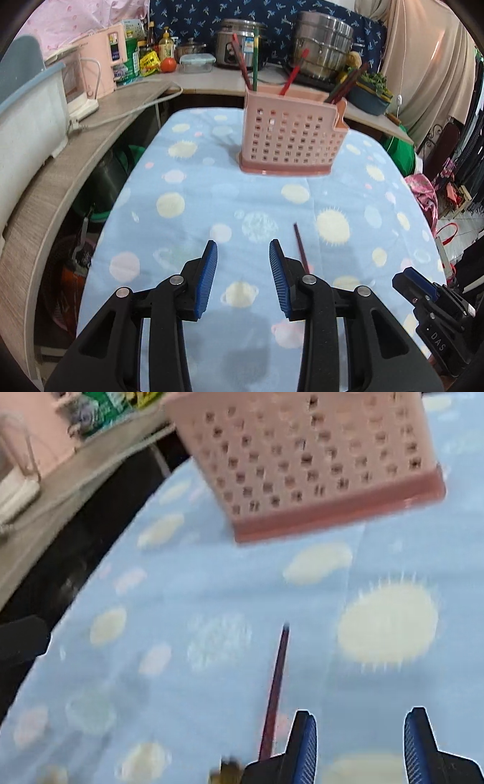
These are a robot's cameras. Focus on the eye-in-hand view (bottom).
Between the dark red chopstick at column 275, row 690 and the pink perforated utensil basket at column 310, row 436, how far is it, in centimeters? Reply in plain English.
The distance from the pink perforated utensil basket at column 310, row 436 to the dark red chopstick at column 275, row 690 is 17.8 centimeters.
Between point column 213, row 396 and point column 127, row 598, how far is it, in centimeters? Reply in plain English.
The distance from point column 127, row 598 to point column 213, row 396 is 20.6 centimeters.
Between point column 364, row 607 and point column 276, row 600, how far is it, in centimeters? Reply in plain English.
The distance from point column 276, row 600 to point column 364, row 607 is 6.9 centimeters.
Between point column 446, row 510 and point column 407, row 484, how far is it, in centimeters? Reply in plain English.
The distance from point column 407, row 484 to point column 446, row 510 is 3.7 centimeters.
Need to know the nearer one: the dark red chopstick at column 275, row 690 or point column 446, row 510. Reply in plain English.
Of the dark red chopstick at column 275, row 690 and point column 446, row 510, the one in front from the camera's view is the dark red chopstick at column 275, row 690.
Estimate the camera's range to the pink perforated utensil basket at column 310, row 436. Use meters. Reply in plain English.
The camera is separated from the pink perforated utensil basket at column 310, row 436 by 0.304 meters.
